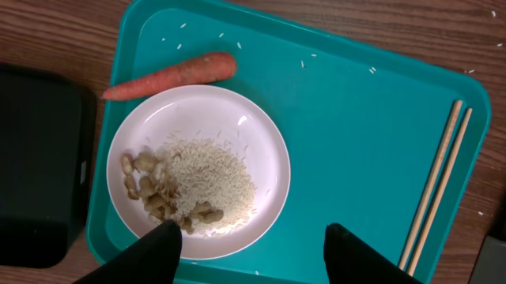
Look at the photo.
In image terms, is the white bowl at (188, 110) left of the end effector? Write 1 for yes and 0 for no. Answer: 1
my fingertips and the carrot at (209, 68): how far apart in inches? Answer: About 7.2 inches from the carrot at (209, 68).
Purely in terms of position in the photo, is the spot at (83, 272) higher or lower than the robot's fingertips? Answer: In the photo, the spot at (83, 272) appears lower than the robot's fingertips.
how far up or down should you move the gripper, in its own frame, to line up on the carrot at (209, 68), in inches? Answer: Go 1.2 inches up.
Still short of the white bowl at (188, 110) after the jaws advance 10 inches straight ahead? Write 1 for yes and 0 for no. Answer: 0
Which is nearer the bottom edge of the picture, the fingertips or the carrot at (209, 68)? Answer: The fingertips are nearer the bottom of the picture than the carrot at (209, 68).
